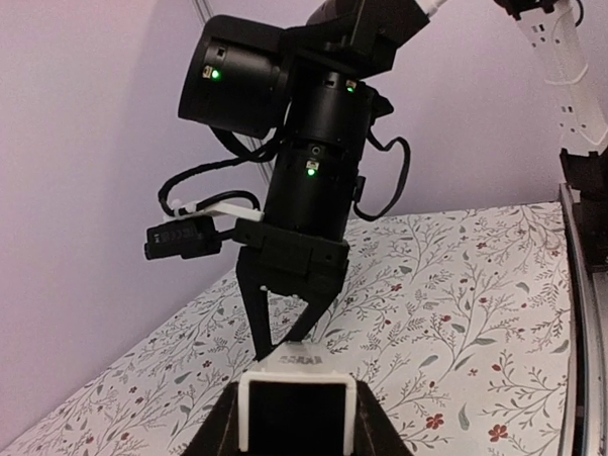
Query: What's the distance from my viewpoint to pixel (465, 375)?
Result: 310 millimetres
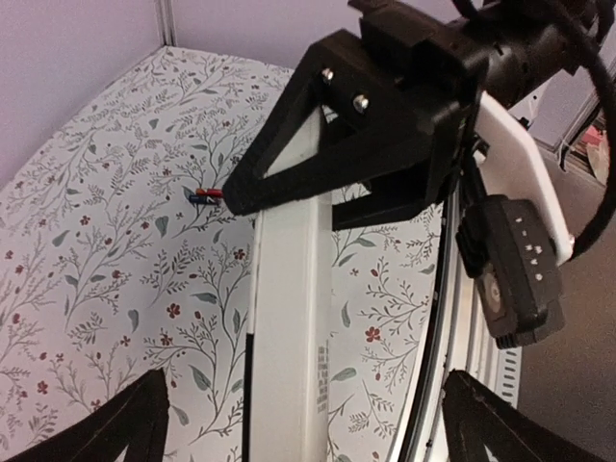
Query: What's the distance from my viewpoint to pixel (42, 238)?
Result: 370 millimetres
